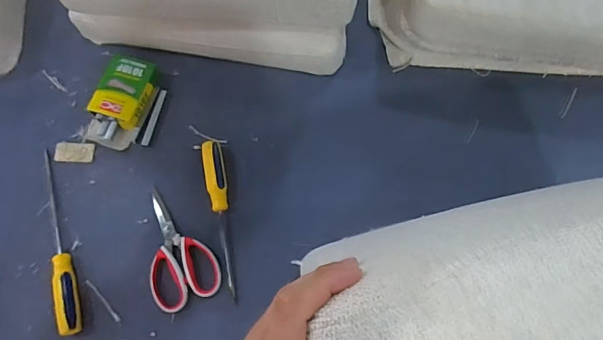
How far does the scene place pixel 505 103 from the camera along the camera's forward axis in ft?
2.465

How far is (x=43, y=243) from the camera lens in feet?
2.217

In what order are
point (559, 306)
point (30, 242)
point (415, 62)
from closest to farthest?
point (559, 306) < point (30, 242) < point (415, 62)

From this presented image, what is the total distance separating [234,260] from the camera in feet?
2.178

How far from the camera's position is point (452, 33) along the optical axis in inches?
26.39

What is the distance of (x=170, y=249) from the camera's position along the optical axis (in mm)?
662

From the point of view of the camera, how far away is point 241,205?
0.692 m

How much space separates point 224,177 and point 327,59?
0.840ft

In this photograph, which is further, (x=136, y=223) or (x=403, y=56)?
(x=403, y=56)

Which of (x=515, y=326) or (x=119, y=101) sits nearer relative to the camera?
(x=515, y=326)

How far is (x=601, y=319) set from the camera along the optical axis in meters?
0.220

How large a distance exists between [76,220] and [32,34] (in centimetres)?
37.4

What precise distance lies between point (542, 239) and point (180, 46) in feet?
2.235

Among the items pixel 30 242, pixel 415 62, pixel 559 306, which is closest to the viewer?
pixel 559 306

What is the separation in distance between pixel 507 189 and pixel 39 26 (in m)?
0.864

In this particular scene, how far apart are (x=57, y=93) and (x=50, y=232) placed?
0.253m

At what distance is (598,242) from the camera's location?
225mm

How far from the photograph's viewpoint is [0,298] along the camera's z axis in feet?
2.141

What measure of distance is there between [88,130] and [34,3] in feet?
0.956

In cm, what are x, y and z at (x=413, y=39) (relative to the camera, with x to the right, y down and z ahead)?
(18.3, -21.2, 71.7)

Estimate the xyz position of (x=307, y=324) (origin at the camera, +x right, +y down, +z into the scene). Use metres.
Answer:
(0.003, 0.084, 0.242)

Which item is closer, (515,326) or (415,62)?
(515,326)

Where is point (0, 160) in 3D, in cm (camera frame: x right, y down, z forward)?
(-49.5, -1.5, 72.4)
